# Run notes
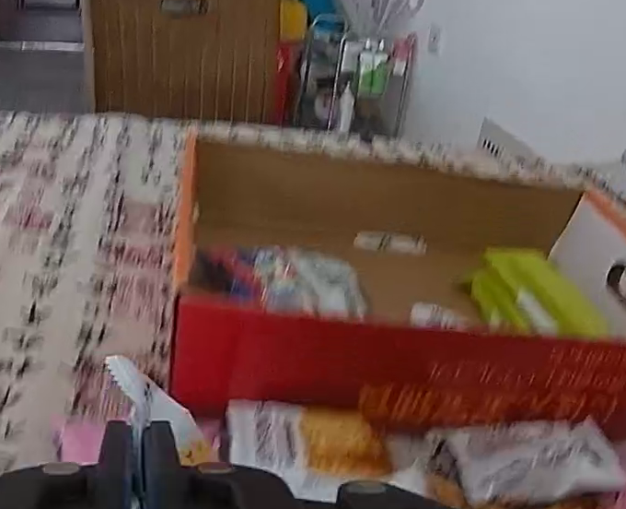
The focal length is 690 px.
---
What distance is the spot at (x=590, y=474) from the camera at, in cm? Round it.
Approx. 29 centimeters
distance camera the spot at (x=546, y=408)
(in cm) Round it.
Approx. 33 centimeters
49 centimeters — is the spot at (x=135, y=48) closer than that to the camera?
No
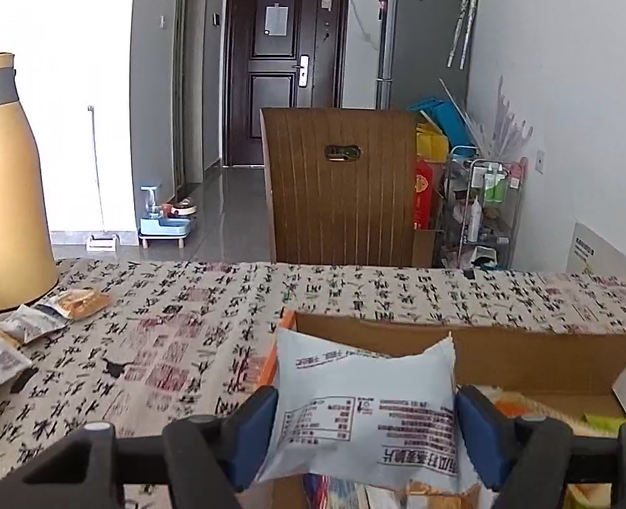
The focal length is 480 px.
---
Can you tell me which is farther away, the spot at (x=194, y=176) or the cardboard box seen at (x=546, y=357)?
The spot at (x=194, y=176)
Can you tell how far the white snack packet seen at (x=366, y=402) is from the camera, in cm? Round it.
Approx. 14 centimeters
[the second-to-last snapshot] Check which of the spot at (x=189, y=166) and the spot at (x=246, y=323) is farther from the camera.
The spot at (x=189, y=166)
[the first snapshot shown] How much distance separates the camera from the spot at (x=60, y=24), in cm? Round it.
Approx. 421 centimeters
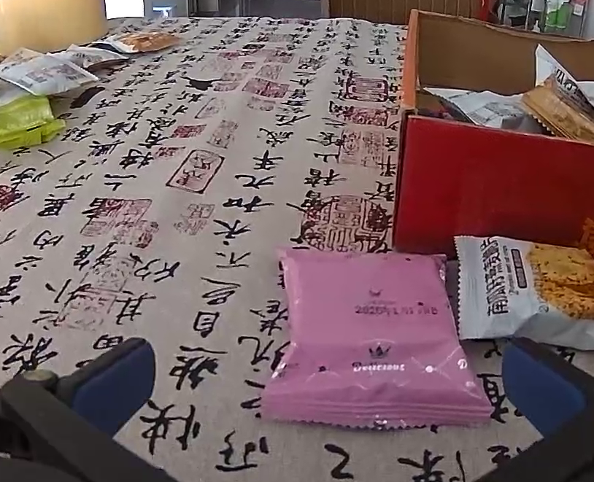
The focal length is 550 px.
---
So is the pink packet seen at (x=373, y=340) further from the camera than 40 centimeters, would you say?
No
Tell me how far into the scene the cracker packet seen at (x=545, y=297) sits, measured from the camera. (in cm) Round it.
Approx. 19 centimeters
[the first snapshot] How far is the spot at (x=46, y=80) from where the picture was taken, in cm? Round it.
Approx. 348 centimeters
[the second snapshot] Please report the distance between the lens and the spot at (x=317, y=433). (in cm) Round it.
Approx. 14 centimeters
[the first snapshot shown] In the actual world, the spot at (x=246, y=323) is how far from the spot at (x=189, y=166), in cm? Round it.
Approx. 15 centimeters
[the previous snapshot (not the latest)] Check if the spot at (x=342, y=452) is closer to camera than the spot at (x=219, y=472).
No
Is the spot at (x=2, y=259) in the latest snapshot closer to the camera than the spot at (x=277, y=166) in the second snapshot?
Yes
